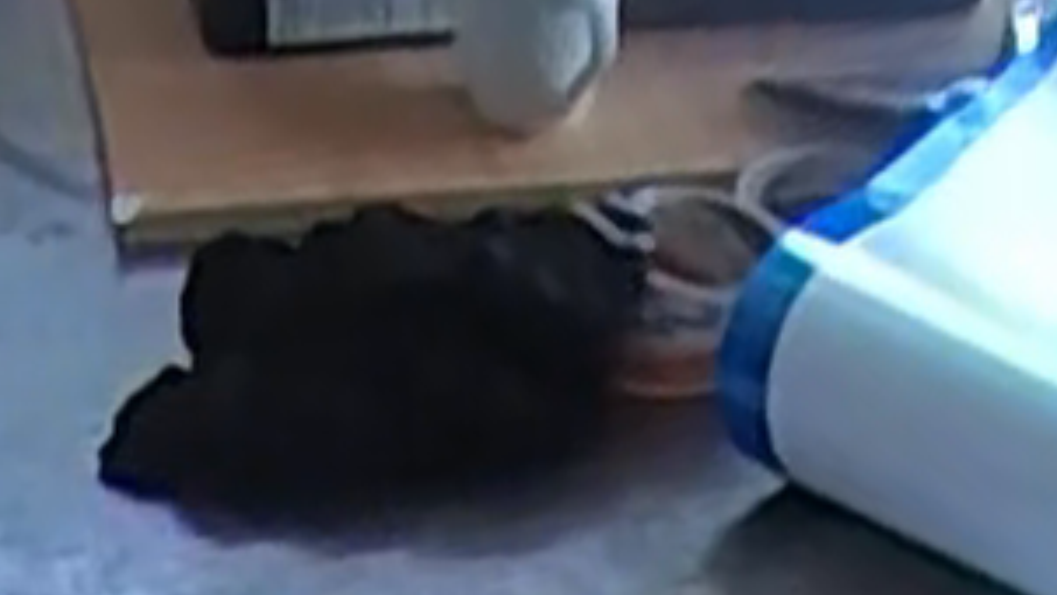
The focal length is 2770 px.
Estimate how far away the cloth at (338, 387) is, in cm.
117.1
